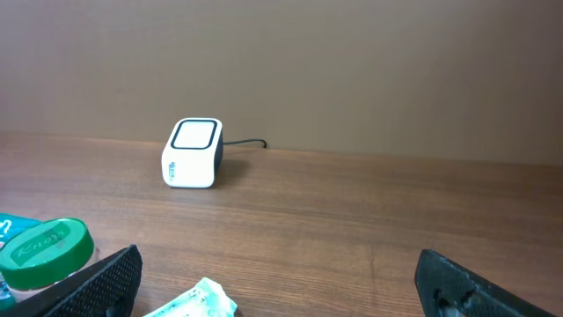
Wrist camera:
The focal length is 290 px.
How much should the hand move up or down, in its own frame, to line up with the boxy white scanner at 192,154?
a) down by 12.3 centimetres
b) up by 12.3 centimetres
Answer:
a
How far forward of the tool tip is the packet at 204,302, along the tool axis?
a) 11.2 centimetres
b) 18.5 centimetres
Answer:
a
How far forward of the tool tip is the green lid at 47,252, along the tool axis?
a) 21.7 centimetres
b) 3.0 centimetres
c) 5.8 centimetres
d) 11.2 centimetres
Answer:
d
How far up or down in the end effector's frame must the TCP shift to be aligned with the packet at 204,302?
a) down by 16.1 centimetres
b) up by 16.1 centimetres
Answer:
a
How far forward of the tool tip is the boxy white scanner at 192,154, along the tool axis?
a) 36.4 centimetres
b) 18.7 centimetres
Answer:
a
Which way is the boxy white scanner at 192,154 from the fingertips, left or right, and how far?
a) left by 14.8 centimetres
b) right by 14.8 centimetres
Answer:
a
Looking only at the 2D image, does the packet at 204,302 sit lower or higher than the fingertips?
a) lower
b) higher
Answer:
a
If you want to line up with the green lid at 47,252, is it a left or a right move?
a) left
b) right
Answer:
a
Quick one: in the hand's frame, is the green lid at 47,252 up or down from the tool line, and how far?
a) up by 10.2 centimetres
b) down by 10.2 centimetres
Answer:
b
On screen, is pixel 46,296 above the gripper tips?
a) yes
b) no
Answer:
b
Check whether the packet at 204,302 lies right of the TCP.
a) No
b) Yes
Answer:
a
